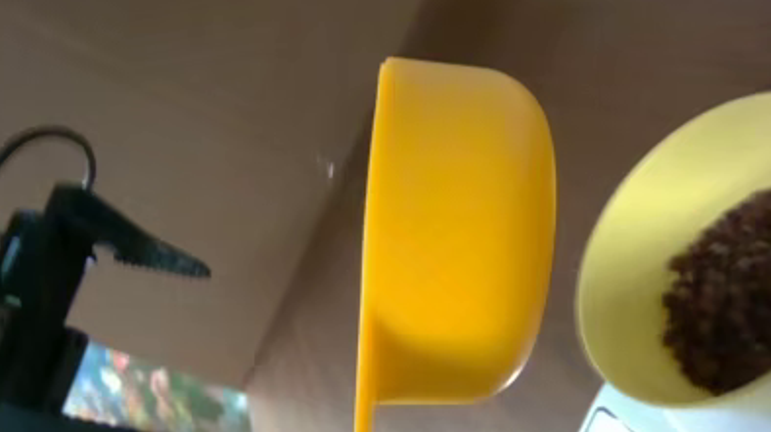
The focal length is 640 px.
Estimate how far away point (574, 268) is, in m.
0.422
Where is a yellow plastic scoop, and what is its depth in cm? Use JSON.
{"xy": [460, 176], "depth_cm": 10.4}
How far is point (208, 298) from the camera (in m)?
1.022
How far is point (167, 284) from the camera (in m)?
0.997
